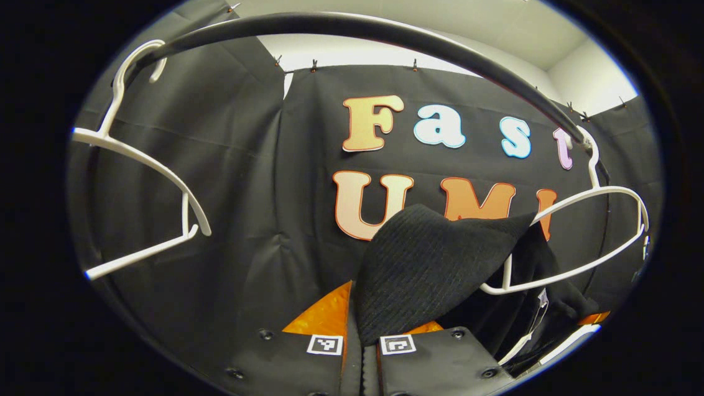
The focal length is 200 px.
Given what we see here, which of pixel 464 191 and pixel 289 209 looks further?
pixel 289 209

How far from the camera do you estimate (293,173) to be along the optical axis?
0.85 meters

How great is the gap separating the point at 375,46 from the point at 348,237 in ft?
4.54

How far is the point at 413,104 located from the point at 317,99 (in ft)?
1.57

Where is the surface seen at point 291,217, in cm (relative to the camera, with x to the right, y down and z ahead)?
(-26.4, 10.0, 83.5)

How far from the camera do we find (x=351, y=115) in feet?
2.81

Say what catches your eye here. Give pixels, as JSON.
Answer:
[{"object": "dark rail", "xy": [363, 29]}, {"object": "black knit garment", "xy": [425, 262]}, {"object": "white hanger", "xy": [578, 237]}]

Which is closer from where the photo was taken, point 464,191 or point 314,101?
point 464,191

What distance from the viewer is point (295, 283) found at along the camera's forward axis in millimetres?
823

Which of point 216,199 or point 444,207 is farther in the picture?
point 444,207

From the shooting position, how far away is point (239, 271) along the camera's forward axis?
0.62m

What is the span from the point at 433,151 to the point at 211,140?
0.85m

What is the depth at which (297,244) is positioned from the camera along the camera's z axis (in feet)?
2.78

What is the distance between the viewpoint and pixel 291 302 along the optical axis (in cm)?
79.7

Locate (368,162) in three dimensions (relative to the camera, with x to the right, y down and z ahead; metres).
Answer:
(0.069, -0.169, 0.819)

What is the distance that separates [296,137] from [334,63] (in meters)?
0.71

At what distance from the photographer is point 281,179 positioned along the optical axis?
2.705 ft

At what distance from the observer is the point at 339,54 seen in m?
1.02
